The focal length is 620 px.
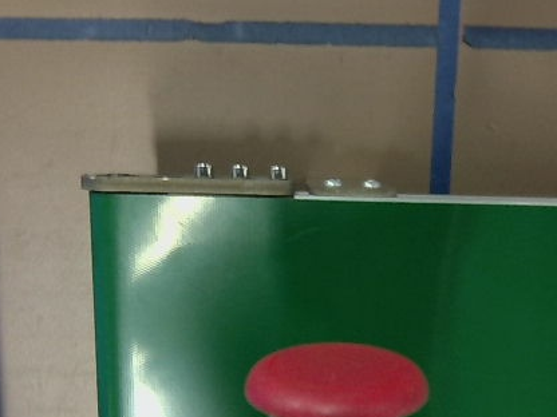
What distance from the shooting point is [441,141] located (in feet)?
0.979

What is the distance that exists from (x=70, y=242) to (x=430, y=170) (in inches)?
7.17

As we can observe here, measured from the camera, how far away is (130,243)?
239mm

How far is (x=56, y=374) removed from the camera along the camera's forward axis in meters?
0.323

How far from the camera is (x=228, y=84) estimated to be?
30.0cm

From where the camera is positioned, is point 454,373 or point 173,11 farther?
point 173,11

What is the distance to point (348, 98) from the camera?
11.75 inches

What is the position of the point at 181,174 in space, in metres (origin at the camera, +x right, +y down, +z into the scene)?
(-0.047, -0.017, 0.306)

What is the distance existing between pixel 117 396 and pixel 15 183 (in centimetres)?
12.7

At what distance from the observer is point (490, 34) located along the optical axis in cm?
29.1

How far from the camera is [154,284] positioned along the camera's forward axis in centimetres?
24.1

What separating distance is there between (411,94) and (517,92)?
50mm

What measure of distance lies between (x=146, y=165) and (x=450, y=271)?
6.11 inches

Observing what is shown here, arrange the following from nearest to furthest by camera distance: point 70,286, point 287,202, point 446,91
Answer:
point 287,202, point 446,91, point 70,286

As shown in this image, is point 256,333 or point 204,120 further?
point 204,120

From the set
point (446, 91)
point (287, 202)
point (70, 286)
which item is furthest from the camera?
point (70, 286)

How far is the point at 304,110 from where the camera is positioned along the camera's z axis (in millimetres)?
300

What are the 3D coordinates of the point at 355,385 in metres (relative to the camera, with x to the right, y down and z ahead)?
(0.018, 0.041, 0.142)

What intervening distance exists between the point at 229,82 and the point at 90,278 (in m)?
0.121

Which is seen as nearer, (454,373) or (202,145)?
(454,373)

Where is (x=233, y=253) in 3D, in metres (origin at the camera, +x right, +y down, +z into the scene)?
(-0.017, 0.017, 0.239)

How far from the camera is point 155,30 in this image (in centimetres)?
29.8

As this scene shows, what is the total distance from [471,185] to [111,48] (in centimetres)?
18.4
